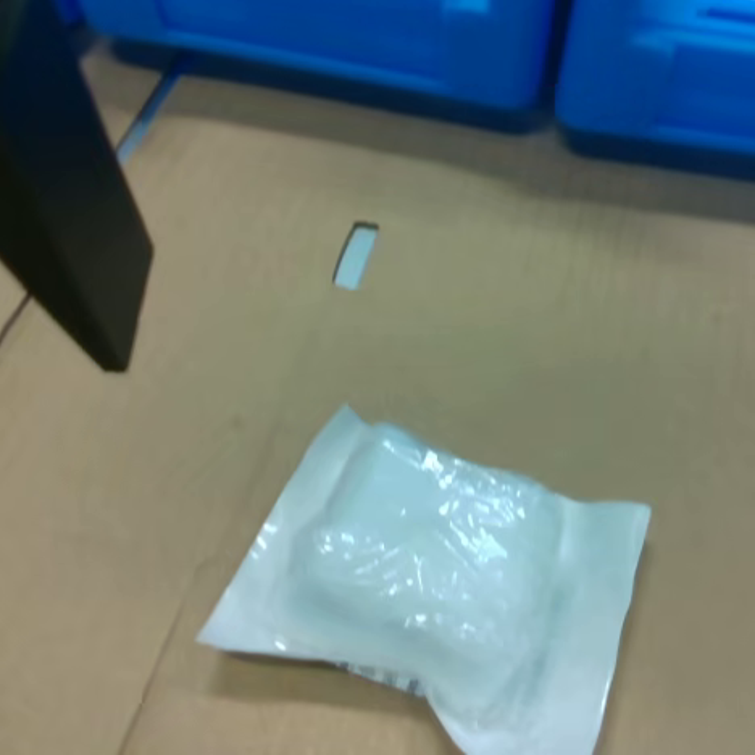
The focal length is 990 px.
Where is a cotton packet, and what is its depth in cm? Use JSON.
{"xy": [434, 594], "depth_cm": 20.1}
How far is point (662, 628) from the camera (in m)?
0.23
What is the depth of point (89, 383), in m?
0.26
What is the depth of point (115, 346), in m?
0.11
